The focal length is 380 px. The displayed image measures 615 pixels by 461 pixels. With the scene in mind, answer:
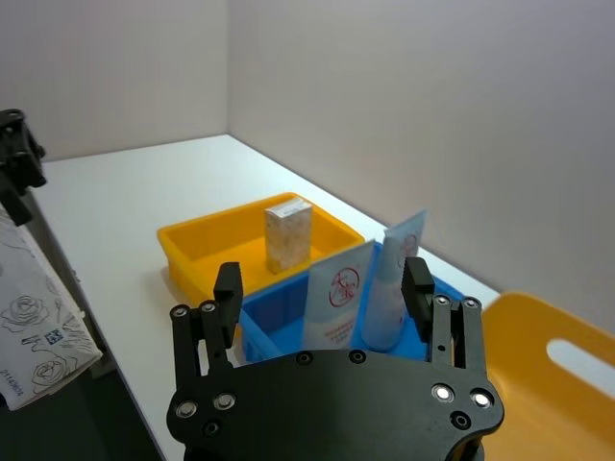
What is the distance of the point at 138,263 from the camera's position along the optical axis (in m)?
0.574

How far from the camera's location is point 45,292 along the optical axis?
149mm

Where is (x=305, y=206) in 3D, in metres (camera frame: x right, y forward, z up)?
(-0.006, 0.540, 0.033)

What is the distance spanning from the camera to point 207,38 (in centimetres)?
93.6

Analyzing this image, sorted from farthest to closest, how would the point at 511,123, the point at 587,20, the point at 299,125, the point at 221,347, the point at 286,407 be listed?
the point at 299,125 → the point at 511,123 → the point at 587,20 → the point at 221,347 → the point at 286,407

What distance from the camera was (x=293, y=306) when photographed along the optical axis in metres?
0.472

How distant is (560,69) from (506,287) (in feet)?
1.029

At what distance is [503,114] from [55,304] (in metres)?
0.539

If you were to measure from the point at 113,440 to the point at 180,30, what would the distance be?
1071 millimetres

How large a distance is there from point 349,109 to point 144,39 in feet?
1.693

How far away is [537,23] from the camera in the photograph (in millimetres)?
443

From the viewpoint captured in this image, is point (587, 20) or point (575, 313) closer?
point (587, 20)

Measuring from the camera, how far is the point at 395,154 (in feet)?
2.161

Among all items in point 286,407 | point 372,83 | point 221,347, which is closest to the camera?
point 286,407

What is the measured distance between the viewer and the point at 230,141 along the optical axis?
1.005 meters

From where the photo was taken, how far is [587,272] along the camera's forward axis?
0.490 metres

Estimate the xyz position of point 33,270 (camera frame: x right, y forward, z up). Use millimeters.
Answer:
(-108, 146, -16)

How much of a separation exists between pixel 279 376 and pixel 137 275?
0.505 meters

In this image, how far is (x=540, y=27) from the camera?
442mm

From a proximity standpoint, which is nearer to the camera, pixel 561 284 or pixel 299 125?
pixel 561 284

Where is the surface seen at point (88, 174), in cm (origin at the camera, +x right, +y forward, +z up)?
(-47.4, 80.6, 11.8)

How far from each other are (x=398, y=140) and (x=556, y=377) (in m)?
0.413
